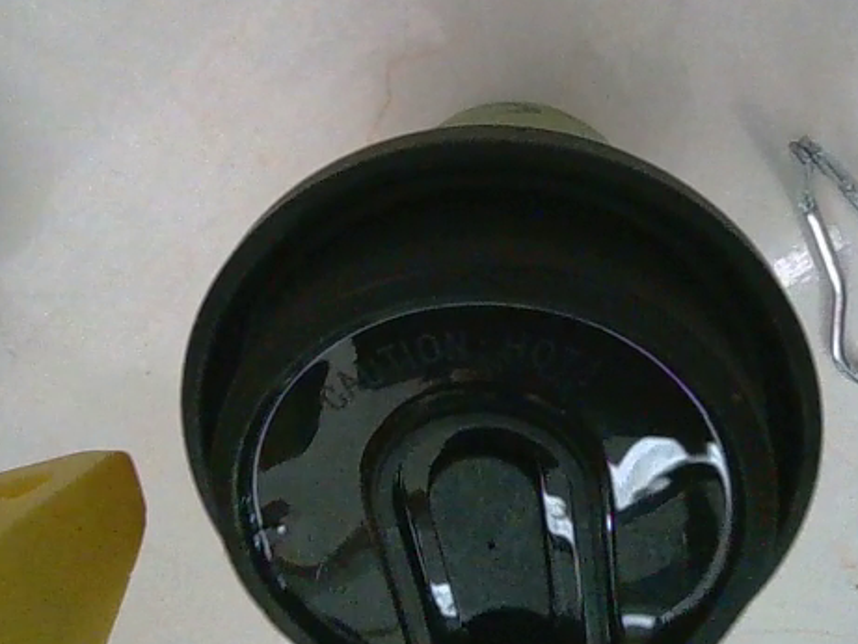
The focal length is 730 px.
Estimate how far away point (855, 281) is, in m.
0.203
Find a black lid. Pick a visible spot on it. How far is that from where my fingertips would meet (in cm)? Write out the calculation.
Where the fingertips would meet: at (505, 490), depth ≈ 9.4 cm
Black lid: at (505, 415), depth ≈ 7.9 cm
Ahead = object depth − fingertip depth = 7.9 − 9.4 = -1.5 cm
Right of the fingertips ≈ 0.0 cm
Down from the fingertips ≈ -1.3 cm
Distance = √(ahead² + right² + down²) = √((-1.5)² + 0.0² + (-1.3)²) = 2.0 cm
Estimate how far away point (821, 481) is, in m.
0.228
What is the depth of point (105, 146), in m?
0.202
